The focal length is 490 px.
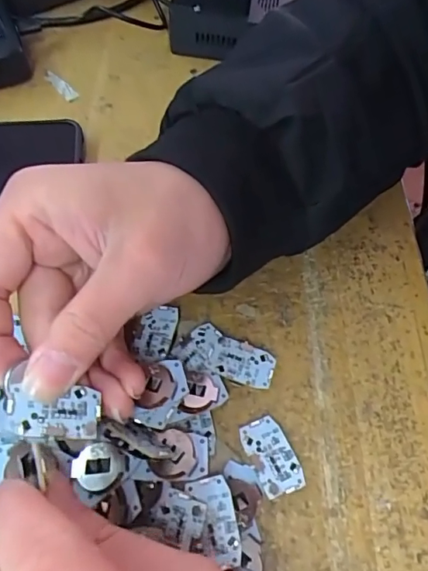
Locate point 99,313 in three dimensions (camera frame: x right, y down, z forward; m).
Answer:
(-0.038, 0.009, 0.163)

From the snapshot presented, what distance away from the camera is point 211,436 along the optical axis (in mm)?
204

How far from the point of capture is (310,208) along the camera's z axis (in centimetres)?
20.5

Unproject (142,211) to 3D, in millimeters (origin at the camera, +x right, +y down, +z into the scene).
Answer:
(-24, -25, 165)

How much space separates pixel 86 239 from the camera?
17.3cm

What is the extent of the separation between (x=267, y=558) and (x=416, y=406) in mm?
89

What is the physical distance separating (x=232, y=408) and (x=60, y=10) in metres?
0.305

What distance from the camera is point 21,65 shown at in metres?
0.295

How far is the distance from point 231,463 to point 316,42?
0.638 ft

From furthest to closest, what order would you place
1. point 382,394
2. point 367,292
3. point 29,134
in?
point 29,134 > point 367,292 > point 382,394

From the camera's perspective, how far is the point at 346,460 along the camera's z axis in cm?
20.7

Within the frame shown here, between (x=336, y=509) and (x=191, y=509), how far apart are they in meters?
0.060

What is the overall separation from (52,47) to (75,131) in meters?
0.093

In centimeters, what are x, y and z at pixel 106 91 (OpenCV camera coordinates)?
(-6.8, -12.3, 30.2)

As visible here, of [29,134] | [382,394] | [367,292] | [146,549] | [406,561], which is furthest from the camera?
[29,134]

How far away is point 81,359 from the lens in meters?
0.167

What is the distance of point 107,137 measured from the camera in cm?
28.8

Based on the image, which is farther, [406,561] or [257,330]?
[257,330]

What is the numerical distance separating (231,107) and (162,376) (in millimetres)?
115

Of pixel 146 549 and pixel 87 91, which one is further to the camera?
pixel 87 91

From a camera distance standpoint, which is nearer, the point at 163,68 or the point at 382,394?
the point at 382,394

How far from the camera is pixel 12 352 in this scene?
0.553 ft

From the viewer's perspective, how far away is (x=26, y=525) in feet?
0.405
